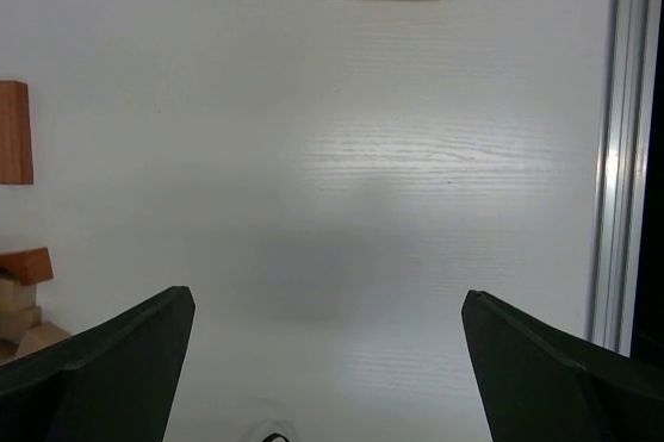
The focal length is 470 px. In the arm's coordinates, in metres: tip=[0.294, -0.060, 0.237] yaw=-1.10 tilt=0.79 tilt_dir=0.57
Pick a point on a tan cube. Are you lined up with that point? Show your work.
Tan cube: pixel (5, 296)
Where the gripper would land if it went straight down: (356, 236)
Gap right in the picture: about -0.305 m
Gap up in the picture: about -0.050 m
Picture right, in the arm's axes = (cos(yaw), sin(yaw)) = (cos(-1.10), sin(-1.10)) = (0.454, -0.891)
Picture up, in the arm's axes = (-sin(yaw), cos(yaw)) = (0.891, 0.454)
Move = gap right * picture right + gap up * picture up = -0.305 * (0.454, -0.891) + (-0.050) * (0.891, 0.454) = (-0.183, 0.249) m
Goal = tip + move = (0.294, -0.060) + (-0.183, 0.249) = (0.111, 0.189) m
Distance to move = sqrt((-0.183)^2 + 0.249^2) = 0.309 m
Lined up (within 0.02 m)? 0.309 >= 0.02, so no
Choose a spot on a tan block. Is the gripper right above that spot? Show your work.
Tan block: pixel (47, 334)
Where the gripper would land if it went straight down: (356, 236)
Gap right in the picture: about -0.278 m
Gap up in the picture: about -0.087 m
Picture right, in the arm's axes = (cos(yaw), sin(yaw)) = (cos(-1.10), sin(-1.10)) = (0.454, -0.891)
Picture up, in the arm's axes = (-sin(yaw), cos(yaw)) = (0.891, 0.454)
Move = gap right * picture right + gap up * picture up = -0.278 * (0.454, -0.891) + (-0.087) * (0.891, 0.454) = (-0.204, 0.208) m
Goal = tip + move = (0.294, -0.060) + (-0.204, 0.208) = (0.090, 0.148) m
Distance to move = sqrt((-0.204)^2 + 0.208^2) = 0.291 m
Lined up (within 0.02 m)? 0.291 >= 0.02, so no
